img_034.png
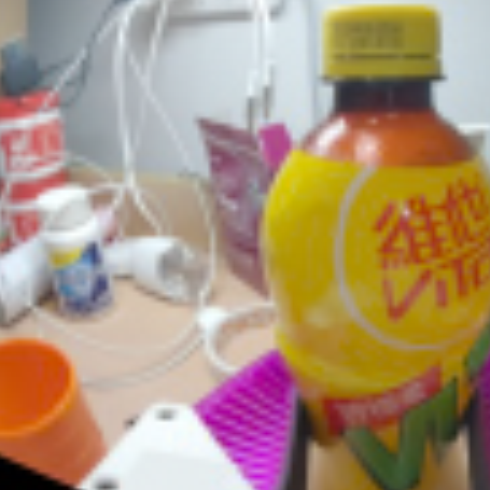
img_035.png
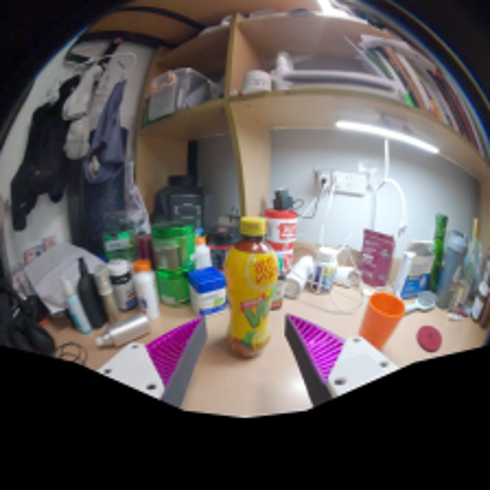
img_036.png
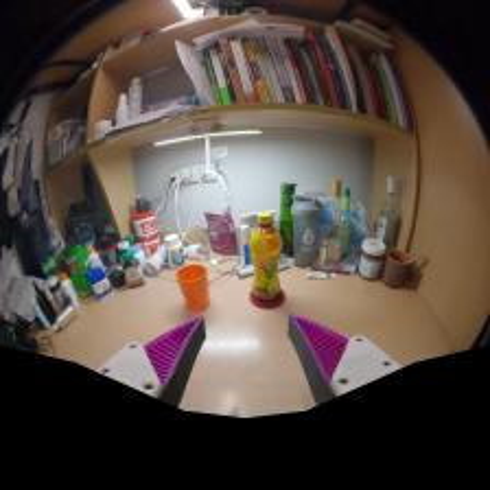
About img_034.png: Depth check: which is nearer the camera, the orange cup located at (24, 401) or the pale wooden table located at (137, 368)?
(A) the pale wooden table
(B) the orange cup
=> B
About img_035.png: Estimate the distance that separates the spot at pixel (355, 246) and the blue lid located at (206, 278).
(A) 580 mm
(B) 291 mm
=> A
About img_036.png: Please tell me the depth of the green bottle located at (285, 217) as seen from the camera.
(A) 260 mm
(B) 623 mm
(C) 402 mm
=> B
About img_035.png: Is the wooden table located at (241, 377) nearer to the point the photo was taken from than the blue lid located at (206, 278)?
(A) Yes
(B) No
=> A
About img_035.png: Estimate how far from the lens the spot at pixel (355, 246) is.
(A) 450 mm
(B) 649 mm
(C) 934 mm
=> B
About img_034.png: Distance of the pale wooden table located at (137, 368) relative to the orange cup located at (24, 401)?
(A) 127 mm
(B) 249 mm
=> A
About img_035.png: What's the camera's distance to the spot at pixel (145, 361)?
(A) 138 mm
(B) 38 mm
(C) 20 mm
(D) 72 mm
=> D
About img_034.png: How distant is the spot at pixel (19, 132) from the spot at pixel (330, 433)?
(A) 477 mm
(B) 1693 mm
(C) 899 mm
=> A
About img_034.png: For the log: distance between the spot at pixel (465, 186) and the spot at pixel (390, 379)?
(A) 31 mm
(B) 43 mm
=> B
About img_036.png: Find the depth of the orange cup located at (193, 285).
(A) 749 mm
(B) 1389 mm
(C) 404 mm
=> C
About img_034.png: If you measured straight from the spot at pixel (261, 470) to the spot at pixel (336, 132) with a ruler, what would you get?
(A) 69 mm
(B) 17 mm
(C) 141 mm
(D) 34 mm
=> A
